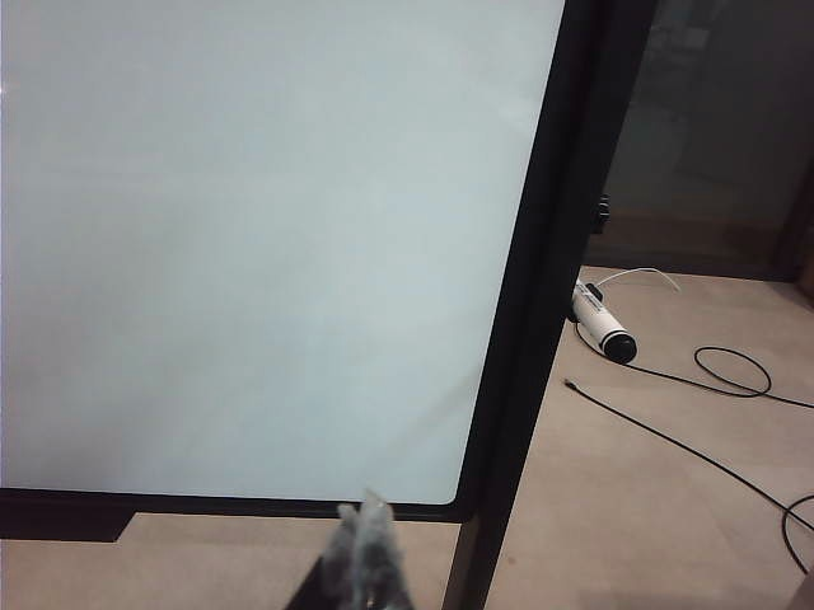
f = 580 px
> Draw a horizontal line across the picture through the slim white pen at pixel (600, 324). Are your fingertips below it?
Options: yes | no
yes
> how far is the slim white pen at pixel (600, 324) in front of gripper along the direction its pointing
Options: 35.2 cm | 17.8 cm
17.8 cm
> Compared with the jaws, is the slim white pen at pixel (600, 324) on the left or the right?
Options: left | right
right
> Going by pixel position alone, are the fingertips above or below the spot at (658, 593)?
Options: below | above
above
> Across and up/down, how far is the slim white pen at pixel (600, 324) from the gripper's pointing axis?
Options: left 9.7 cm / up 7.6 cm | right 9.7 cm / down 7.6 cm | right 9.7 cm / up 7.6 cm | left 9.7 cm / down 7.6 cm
right 9.7 cm / down 7.6 cm
